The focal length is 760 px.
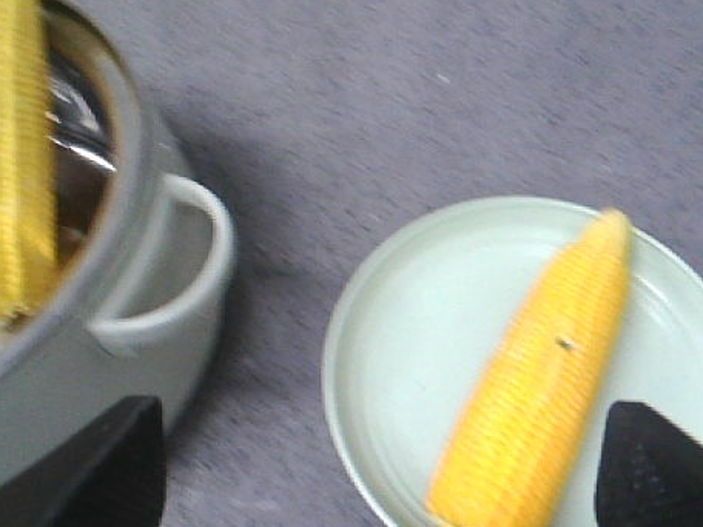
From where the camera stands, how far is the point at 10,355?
26.3 cm

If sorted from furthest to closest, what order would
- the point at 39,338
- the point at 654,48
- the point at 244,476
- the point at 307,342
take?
the point at 654,48 > the point at 307,342 > the point at 244,476 > the point at 39,338

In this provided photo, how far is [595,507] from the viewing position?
121mm

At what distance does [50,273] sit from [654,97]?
1.191 feet

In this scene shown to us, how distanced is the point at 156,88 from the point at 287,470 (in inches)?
10.82

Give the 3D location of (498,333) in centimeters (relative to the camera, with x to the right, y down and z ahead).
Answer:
(7.5, 3.6, 38.7)

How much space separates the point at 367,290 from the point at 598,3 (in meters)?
0.28

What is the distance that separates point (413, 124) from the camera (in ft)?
1.57

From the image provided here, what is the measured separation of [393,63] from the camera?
50.9 cm

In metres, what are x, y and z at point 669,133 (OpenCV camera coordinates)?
(0.193, -0.079, 0.458)

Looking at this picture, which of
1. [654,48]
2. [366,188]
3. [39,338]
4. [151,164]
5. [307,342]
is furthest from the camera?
[654,48]

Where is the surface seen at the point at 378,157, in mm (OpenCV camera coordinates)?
(17, -64, 466)

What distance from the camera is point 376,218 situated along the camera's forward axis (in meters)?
0.44

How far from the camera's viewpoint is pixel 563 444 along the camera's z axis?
1.042ft

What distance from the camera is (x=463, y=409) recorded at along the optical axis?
1.208 ft

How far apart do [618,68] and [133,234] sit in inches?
13.54

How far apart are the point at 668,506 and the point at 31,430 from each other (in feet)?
0.81

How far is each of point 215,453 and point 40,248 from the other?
125mm

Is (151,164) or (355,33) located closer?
(151,164)

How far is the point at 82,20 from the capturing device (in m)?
0.34

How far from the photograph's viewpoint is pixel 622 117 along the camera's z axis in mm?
467

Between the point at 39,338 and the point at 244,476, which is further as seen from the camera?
the point at 244,476
